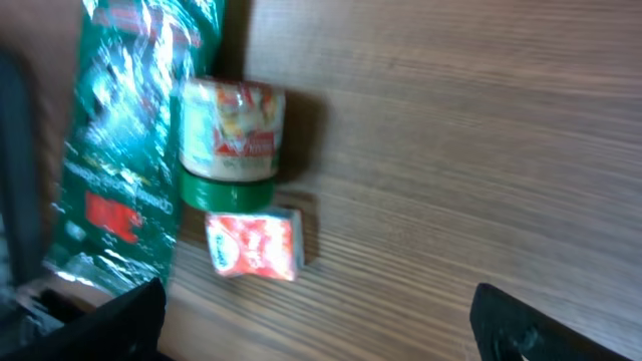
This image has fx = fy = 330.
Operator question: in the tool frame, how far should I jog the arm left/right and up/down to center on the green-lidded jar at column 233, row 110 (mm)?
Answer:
Move the gripper 52 mm to the left and 27 mm up.
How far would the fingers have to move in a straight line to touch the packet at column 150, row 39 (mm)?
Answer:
Approximately 234 mm.
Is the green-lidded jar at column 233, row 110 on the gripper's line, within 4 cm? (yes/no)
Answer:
no
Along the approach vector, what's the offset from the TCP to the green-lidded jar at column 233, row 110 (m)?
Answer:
About 0.123 m.
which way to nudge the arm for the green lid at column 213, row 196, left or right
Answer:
Left!
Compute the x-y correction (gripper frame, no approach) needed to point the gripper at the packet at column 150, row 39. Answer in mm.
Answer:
In the tool frame, pointing the fingers straight at the packet at column 150, row 39 calls for a shift of 125 mm to the left and 66 mm up.
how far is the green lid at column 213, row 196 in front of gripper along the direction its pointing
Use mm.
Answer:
It's 116 mm.
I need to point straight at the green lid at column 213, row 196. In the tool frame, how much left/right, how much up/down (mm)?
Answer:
Aligning the claw with the green lid at column 213, row 196 in the gripper's frame takes 69 mm to the left and 27 mm down.
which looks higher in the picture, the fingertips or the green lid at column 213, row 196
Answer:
The green lid at column 213, row 196 is higher in the picture.
